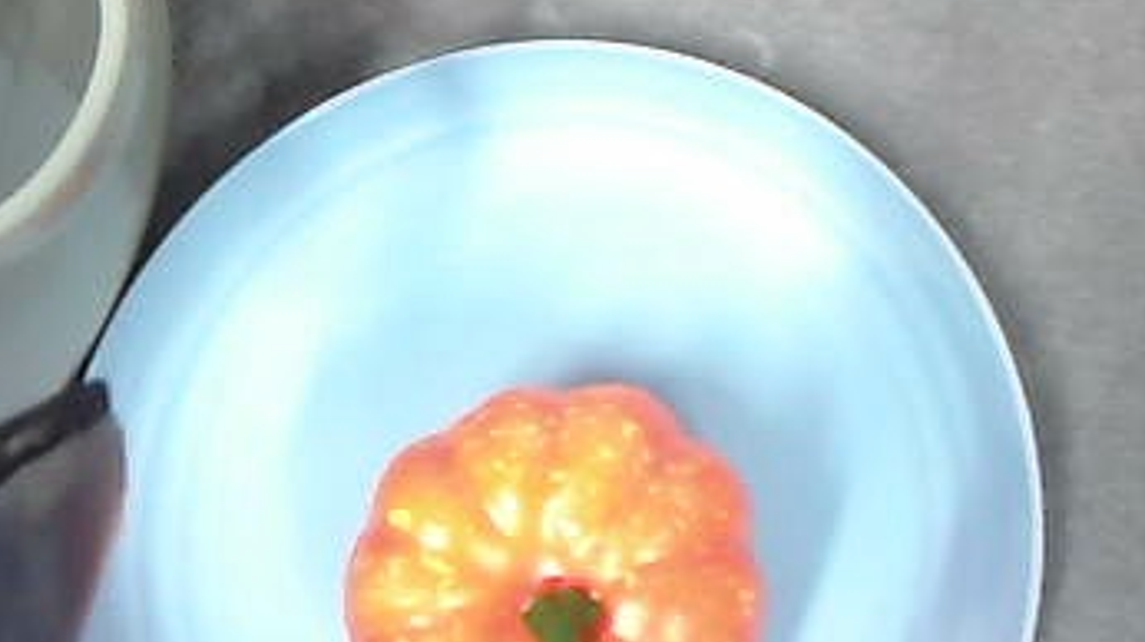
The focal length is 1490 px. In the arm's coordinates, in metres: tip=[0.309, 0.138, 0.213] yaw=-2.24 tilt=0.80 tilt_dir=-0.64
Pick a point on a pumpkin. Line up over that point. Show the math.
Pumpkin: pixel (557, 594)
Going straight down, the gripper lands at: (661, 621)
Error right in the picture ≈ -0.017 m
Error up in the picture ≈ 0.004 m
Picture right, in the arm's axes = (cos(yaw), sin(yaw)) = (cos(-2.24), sin(-2.24)) = (-0.620, -0.784)
Picture up, in the arm's axes = (-sin(yaw), cos(yaw)) = (0.784, -0.620)
Move = error right · picture right + error up · picture up = -0.017 · (-0.620, -0.784) + 0.004 · (0.784, -0.620) = (0.014, 0.011) m
Target = tip + move = (0.309, 0.138) + (0.014, 0.011) = (0.323, 0.149) m
Distance to move = √(0.014² + 0.011²) = 0.018 m
Lined up already (within 0.02 m)? 0.018 < 0.02, so yes
